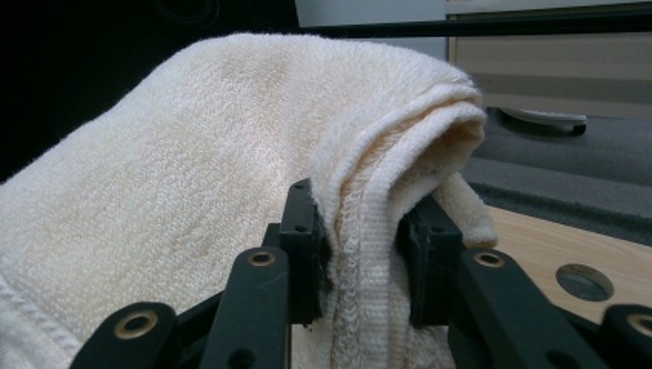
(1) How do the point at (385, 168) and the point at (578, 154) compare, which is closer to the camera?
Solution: The point at (385, 168) is the nearer one.
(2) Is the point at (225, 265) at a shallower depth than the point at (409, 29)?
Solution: Yes.
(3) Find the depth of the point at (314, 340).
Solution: Maybe 8.2 cm.
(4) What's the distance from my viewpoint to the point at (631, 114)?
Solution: Close to 108.0 cm.
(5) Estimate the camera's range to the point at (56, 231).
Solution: Somewhere near 9.7 cm.
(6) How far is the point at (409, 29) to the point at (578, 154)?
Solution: It comes to 97.1 cm.
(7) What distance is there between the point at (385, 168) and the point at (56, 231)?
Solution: Just about 9.6 cm.
